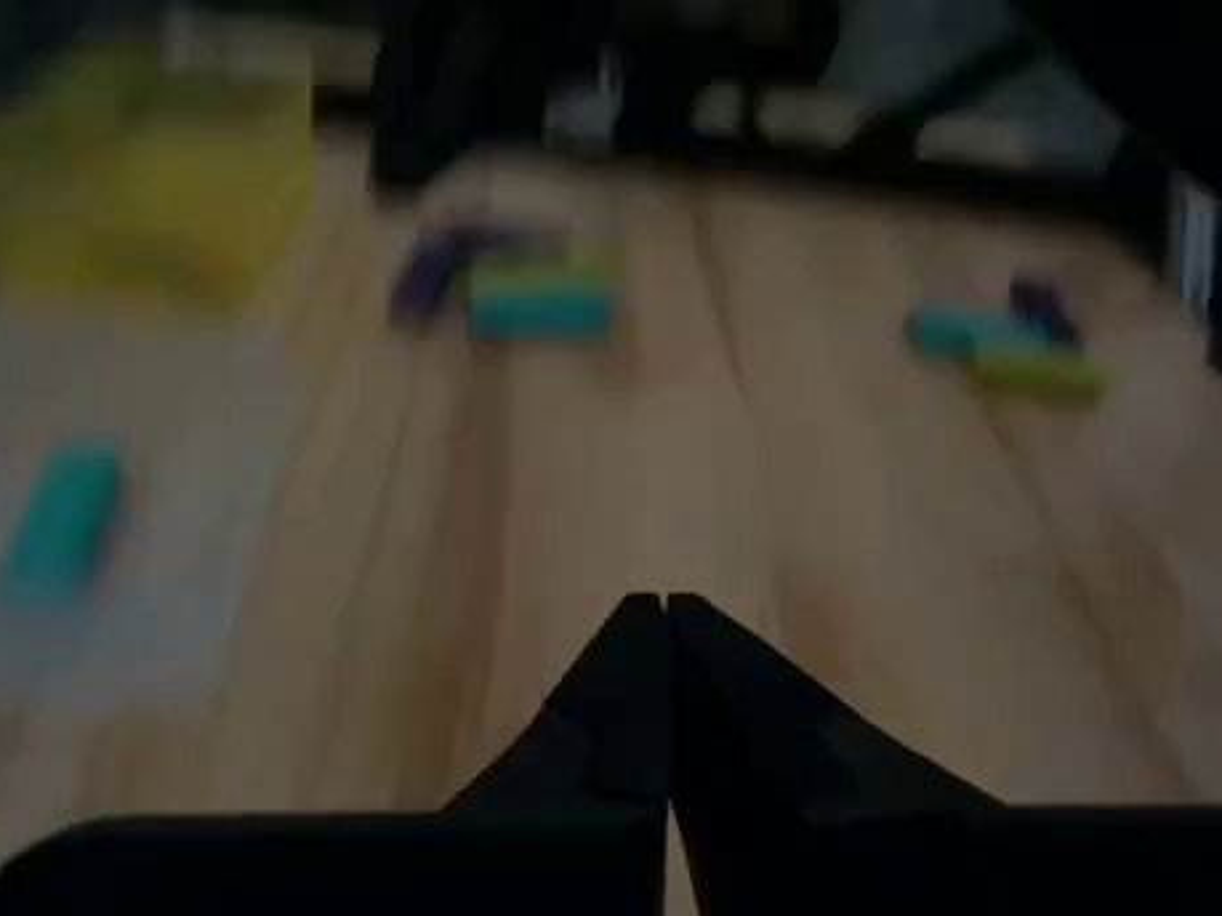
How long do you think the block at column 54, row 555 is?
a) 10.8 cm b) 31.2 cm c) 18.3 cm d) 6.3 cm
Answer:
d
